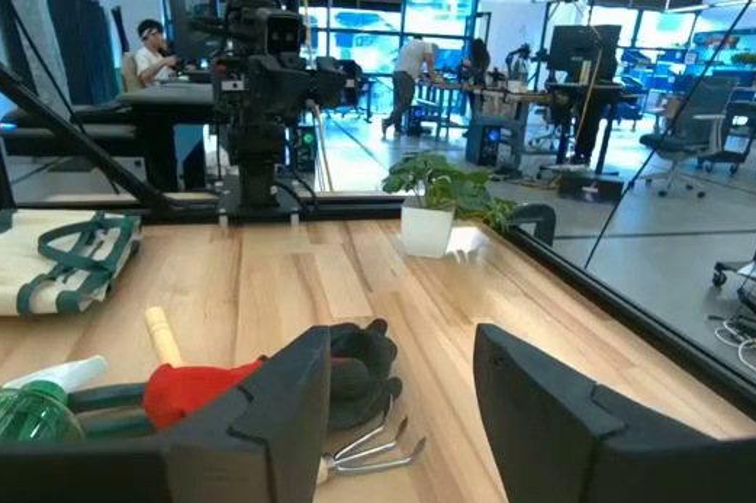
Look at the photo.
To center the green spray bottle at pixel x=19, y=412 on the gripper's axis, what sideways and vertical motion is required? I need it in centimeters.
Left by 18.9 cm, down by 10.2 cm.
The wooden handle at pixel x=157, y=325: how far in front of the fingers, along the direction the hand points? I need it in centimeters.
Around 21.9 cm.
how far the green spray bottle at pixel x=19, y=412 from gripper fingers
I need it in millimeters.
Around 238 mm.
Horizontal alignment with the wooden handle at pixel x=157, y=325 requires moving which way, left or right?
Left.
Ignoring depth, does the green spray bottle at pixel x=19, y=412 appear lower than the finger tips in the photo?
Yes.
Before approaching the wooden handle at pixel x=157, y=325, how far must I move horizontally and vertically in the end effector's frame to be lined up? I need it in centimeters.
Left by 16.6 cm, down by 11.3 cm.
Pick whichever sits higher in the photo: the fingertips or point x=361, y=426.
The fingertips.
